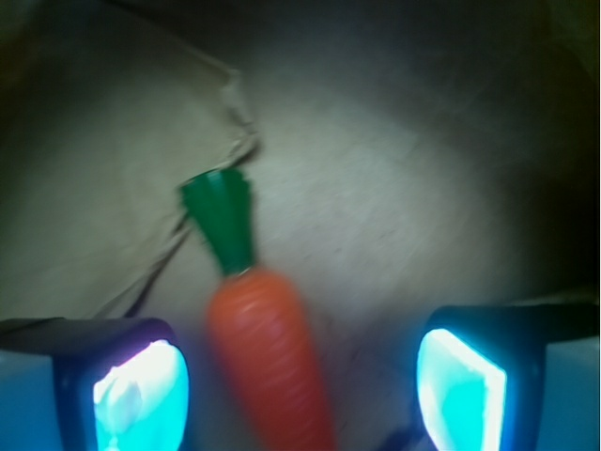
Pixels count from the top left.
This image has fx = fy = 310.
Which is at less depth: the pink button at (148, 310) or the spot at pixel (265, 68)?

No pink button visible.

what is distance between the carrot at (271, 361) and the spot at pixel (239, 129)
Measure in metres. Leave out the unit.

0.079

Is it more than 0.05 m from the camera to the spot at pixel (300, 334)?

Yes.

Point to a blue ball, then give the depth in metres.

Not visible.

